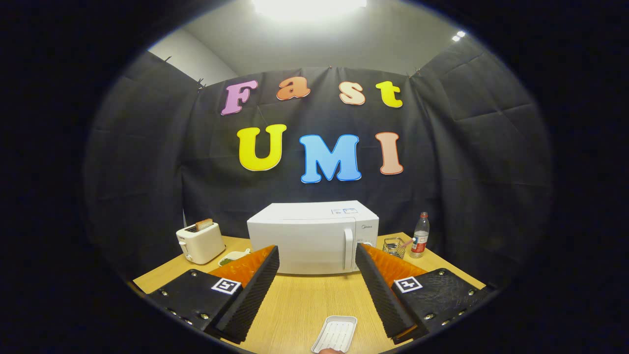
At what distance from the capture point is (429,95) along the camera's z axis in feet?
2.290

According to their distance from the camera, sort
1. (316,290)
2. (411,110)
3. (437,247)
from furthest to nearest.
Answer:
(411,110) → (437,247) → (316,290)

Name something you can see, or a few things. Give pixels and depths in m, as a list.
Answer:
- desk (300, 299): 0.336 m

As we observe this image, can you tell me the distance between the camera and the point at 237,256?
0.571m

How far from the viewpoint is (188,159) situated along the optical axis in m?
0.802

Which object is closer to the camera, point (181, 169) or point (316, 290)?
point (316, 290)

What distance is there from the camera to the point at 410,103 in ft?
2.784

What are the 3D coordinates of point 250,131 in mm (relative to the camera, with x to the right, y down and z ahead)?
(-422, -368, 878)

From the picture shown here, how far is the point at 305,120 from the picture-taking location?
0.889 m

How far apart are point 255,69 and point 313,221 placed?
2.508 meters

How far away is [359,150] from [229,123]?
848mm

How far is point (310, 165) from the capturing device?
885 mm

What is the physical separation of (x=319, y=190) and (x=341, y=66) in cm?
107.9

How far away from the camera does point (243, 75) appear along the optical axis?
87.0 cm

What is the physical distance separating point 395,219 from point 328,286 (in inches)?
25.31

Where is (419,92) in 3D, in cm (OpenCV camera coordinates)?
(71.0, -73.2, 78.7)

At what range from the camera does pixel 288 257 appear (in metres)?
0.446

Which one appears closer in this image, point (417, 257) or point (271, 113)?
point (417, 257)
